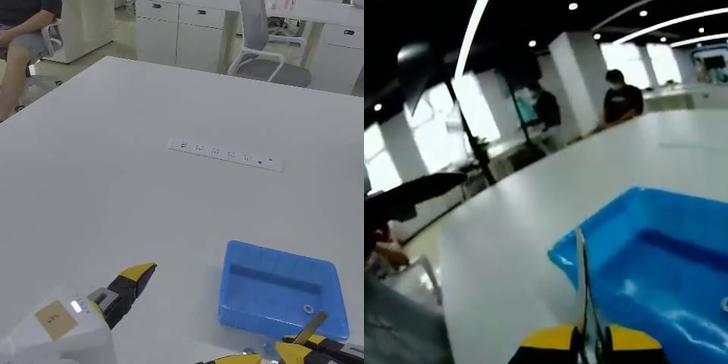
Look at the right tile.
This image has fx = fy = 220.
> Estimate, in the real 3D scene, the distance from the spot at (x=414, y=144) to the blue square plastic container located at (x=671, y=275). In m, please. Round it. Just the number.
4.29
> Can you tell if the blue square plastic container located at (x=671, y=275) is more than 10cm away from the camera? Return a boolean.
true
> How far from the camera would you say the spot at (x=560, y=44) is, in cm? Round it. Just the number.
362
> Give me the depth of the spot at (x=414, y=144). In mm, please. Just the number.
3521
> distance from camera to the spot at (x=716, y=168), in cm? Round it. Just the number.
29
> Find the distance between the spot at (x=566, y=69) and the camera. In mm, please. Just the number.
3842
